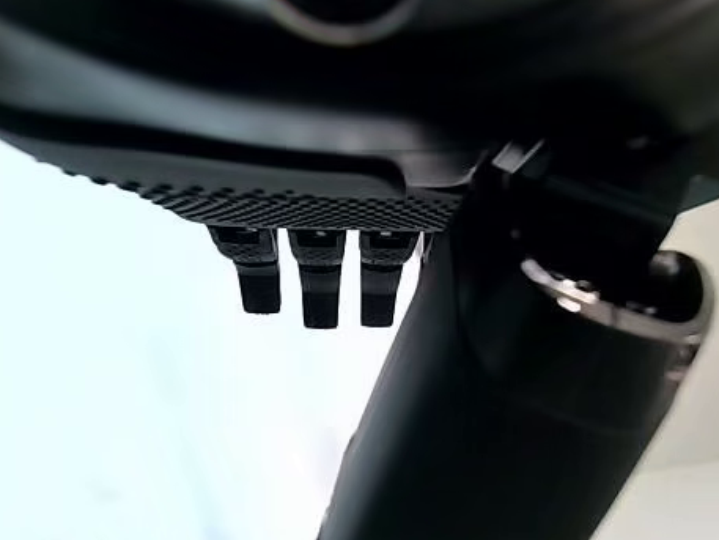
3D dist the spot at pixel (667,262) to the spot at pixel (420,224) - 3.9 centimeters.
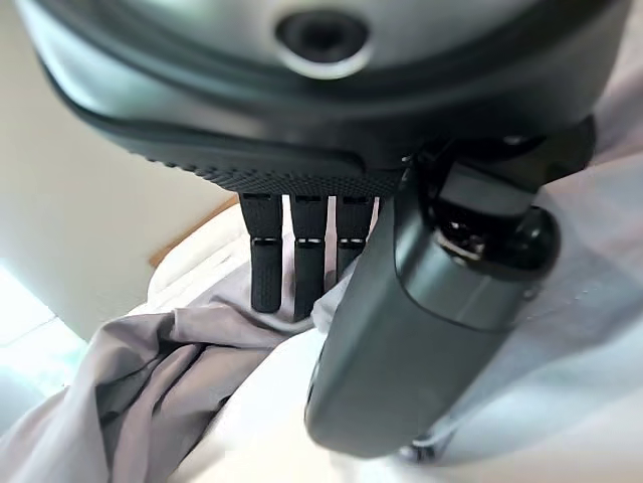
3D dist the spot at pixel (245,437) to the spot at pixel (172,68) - 13.6 centimeters.
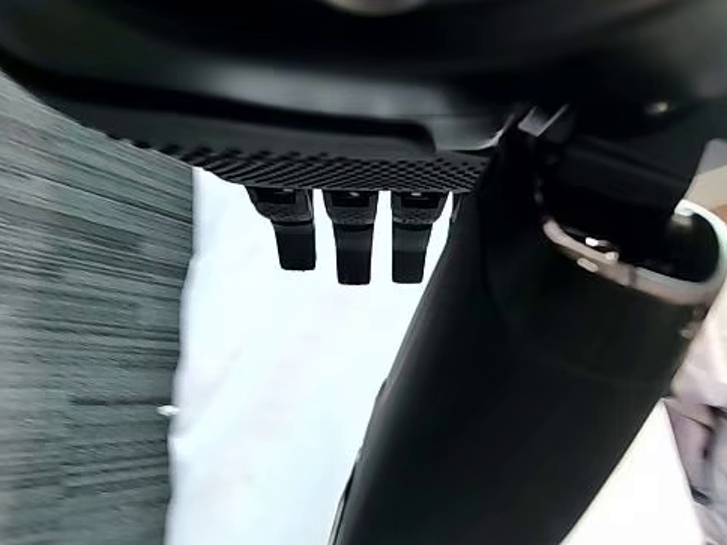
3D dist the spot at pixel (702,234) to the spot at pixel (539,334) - 2.6 centimeters.
